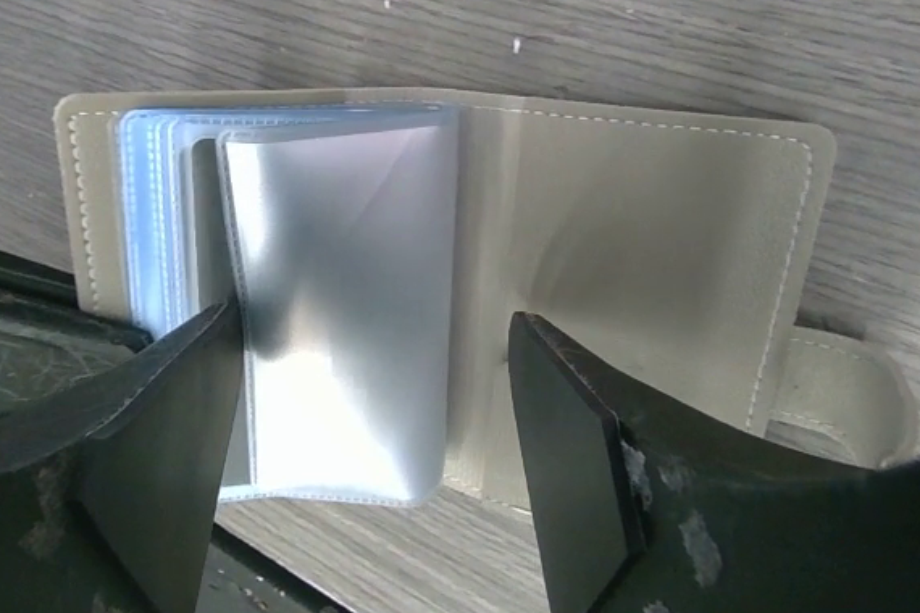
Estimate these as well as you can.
Measured from the fingertips, the card holder @ (638, 213) is 63 millimeters away.
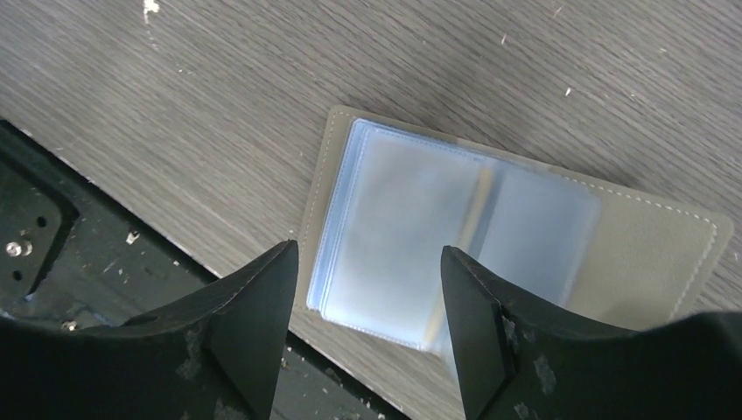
Measured from the fingertips, the card holder @ (426, 196) is 39 millimeters away.
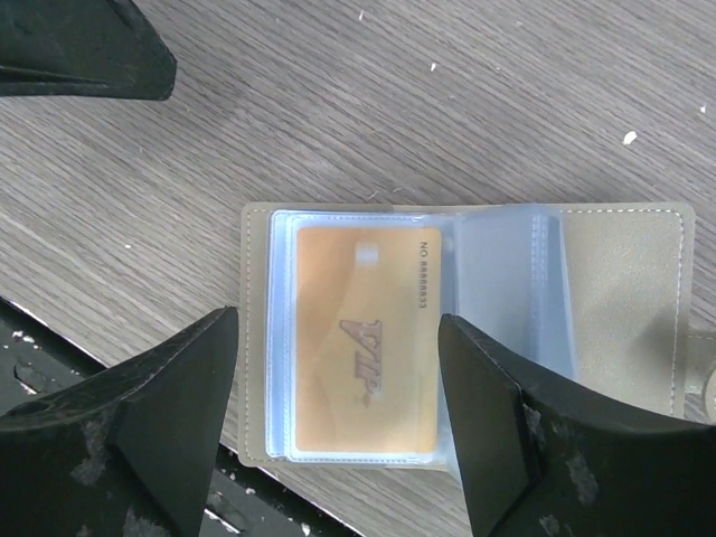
Measured from the fingertips, the gold credit card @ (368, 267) is 38 millimeters away.
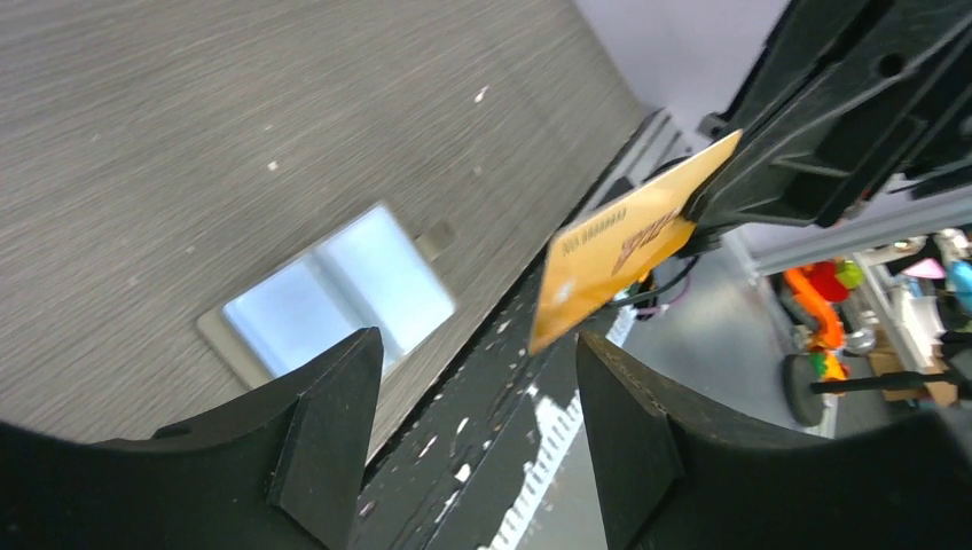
Measured from the fingertips, the orange credit card is 48 millimeters away.
